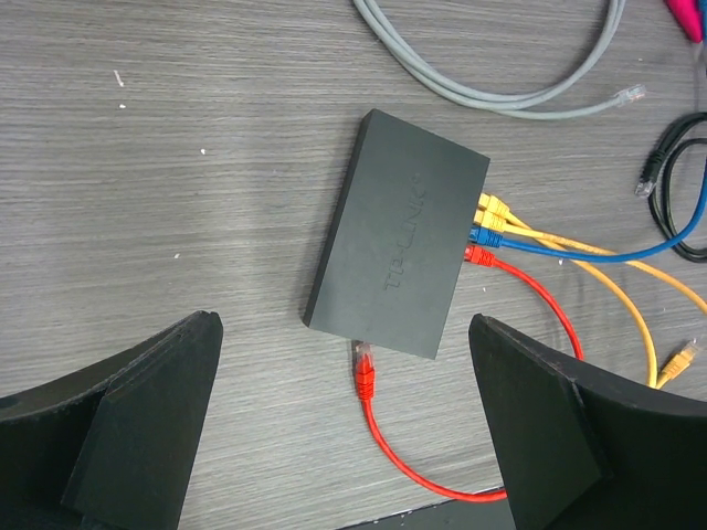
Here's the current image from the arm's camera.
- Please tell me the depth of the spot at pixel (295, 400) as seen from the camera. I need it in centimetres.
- Roughly 31.6 cm.
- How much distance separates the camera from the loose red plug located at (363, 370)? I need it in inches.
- About 12.4 in.
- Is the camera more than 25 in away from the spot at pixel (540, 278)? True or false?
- false
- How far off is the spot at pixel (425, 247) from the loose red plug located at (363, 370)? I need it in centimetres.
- About 10.0 cm, straight-line.
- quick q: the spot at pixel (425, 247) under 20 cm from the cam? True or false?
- false
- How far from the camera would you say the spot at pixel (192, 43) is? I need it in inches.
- Depth: 11.3 in.
